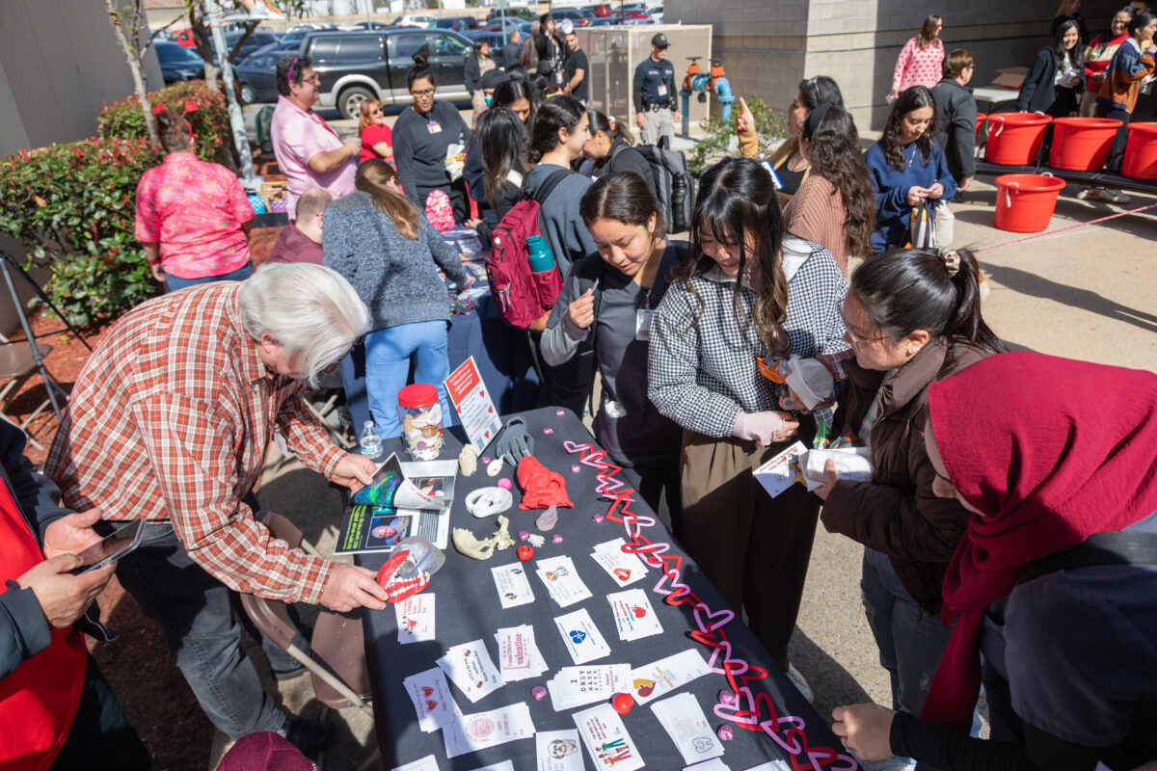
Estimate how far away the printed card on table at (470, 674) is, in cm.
166.1
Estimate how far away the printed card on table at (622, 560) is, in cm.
195.4
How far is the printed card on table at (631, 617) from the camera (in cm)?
177.2
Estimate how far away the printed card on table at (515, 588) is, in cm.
191.3
